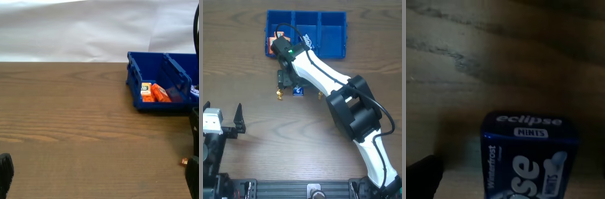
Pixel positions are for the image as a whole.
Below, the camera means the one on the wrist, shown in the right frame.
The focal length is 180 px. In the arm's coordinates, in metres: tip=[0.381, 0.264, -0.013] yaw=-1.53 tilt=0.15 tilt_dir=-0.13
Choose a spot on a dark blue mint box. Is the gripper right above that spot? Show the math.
Dark blue mint box: pixel (528, 160)
Going straight down, the gripper lands at: (525, 156)
Error right in the image: about 0.001 m
Error up in the image: about 0.017 m, after correcting for the viewing angle (in raw pixels, the point is below the landing spot)
Image right, in the arm's axes = (cos(yaw), sin(yaw)) = (cos(-1.53), sin(-1.53)) = (0.041, -0.999)
Image up, in the arm's axes = (-sin(yaw), cos(yaw)) = (0.999, 0.041)
Move = error right * image right + error up * image up = 0.001 * (0.041, -0.999) + 0.017 * (0.999, 0.041) = (0.017, 0.000) m
New position = tip + move = (0.381, 0.264) + (0.017, 0.000) = (0.398, 0.264) m
Length of the move = sqrt(0.017^2 + 0.000^2) = 0.017 m
Lined up (within 0.02 m)? 0.017 < 0.02, so yes
